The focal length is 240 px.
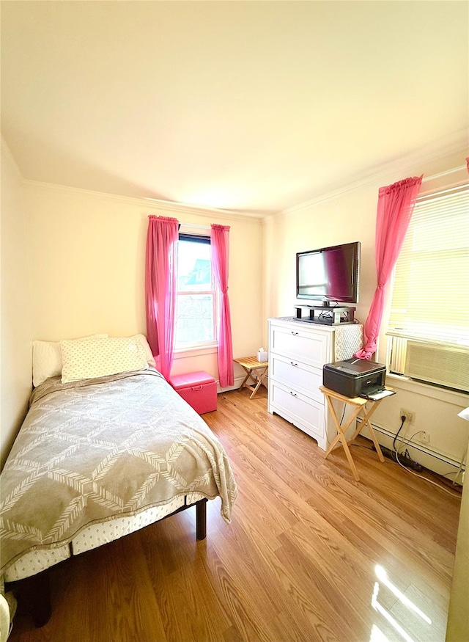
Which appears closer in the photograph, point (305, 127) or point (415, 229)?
point (305, 127)

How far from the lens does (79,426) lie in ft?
4.67

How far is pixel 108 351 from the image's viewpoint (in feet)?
7.58

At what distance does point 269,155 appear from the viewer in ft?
5.93

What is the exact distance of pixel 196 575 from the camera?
1.22 metres

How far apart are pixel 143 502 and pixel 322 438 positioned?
1.63 m

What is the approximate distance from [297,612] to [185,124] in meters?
2.60

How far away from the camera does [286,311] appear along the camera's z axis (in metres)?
3.21

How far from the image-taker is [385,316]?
214 centimetres

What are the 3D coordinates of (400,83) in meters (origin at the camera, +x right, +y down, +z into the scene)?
(0.83, -1.18, 1.19)

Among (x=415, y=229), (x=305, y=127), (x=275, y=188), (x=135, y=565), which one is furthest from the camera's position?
(x=275, y=188)

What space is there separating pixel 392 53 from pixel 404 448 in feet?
8.47

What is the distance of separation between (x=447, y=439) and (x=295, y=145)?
2437 millimetres

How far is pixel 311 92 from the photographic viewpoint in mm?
1232

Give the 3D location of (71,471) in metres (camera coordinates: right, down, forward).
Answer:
(-0.74, 0.68, 1.09)

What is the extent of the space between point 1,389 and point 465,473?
2.34 meters

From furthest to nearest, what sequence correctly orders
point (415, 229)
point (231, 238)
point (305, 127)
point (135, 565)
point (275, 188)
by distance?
point (231, 238), point (275, 188), point (415, 229), point (305, 127), point (135, 565)

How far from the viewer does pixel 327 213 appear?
8.51 ft

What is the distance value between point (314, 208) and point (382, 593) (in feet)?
10.0

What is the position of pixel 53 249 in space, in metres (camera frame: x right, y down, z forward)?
(-1.77, -0.70, 2.33)

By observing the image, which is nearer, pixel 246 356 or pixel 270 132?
pixel 270 132

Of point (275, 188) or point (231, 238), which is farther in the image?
point (231, 238)

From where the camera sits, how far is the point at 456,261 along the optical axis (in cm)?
171
